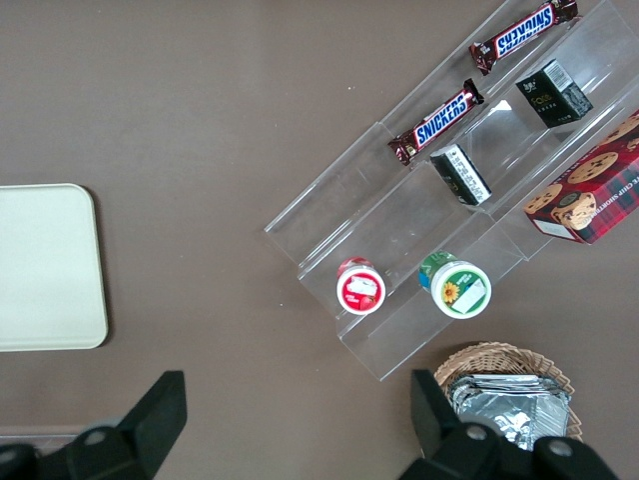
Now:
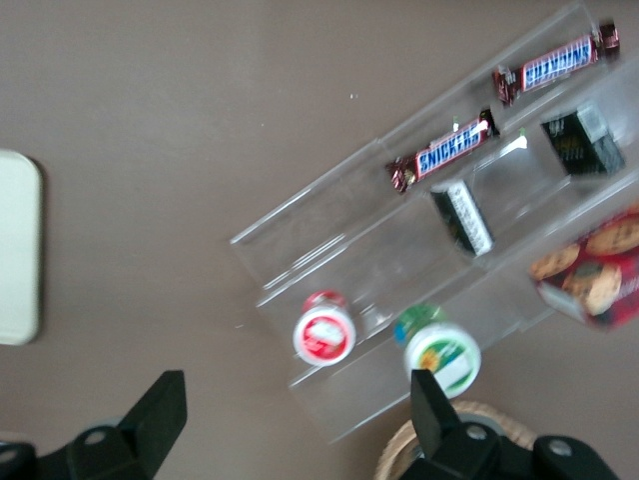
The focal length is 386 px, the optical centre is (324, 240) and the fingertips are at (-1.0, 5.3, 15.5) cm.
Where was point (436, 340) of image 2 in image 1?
[454, 271]
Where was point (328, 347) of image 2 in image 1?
[367, 297]
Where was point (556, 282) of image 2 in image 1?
[547, 211]
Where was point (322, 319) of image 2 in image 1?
[357, 276]
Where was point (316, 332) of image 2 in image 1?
[354, 287]
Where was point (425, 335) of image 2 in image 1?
[445, 270]
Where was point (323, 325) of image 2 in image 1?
[359, 280]
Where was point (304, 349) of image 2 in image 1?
[347, 303]
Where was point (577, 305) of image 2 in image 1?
[565, 224]
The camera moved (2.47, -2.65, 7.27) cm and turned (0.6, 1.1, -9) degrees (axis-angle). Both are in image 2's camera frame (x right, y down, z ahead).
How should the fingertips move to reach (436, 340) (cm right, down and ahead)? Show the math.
Same point in image 1: (454, 271)
Lens distortion: small
Corrected for the turn = (454, 271) rotated by (-0.6, -1.1, 9) degrees = (439, 294)
Shift in y = 294 - 340 = -46 px
Pixels from centre = 294 - 240 = 54 px
Depth = (focal length · move down - pixels from centre · move ahead) / shift = (386 · (-2.65) - 54 · 7.27) / (-46) = (-1022.9 - 392.58) / (-46) = -1415.48 / (-46) = 30.8 cm
Right of the camera = (x - centre x) · depth / focal length = (436 - 324) · 30.8 / 386 = 8.9 cm
Down from the camera = (y - centre y) · depth / focal length = (340 - 240) · 30.8 / 386 = 8.0 cm
From the fingertips = (right, down, depth) - fingertips = (8.9, 8.0, 30.8) - (-1.0, 5.3, 15.5) = (9.9, 2.7, 15.3) cm
Is that point where the fingertips would close? no
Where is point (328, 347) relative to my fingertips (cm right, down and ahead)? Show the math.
Same point in image 1: (367, 297)
Lens distortion: small
Corrected for the turn = (367, 297) rotated by (-0.6, -1.1, 9) degrees = (350, 306)
Shift in y = 306 - 347 = -41 px
Pixels from centre = 306 - 240 = 66 px
Depth = (focal length · move down - pixels from centre · move ahead) / shift = (386 · (-2.65) - 66 · 7.27) / (-41) = (-1022.9 - 479.82) / (-41) = -1502.72 / (-41) = 36.7 cm
Right of the camera = (x - centre x) · depth / focal length = (328 - 324) · 36.7 / 386 = 0.4 cm
Down from the camera = (y - centre y) · depth / focal length = (347 - 240) · 36.7 / 386 = 10.2 cm
From the fingertips = (right, down, depth) - fingertips = (0.4, 10.2, 36.7) - (-1.0, 5.3, 15.5) = (1.4, 4.9, 21.2) cm
Is that point where the fingertips would close? no
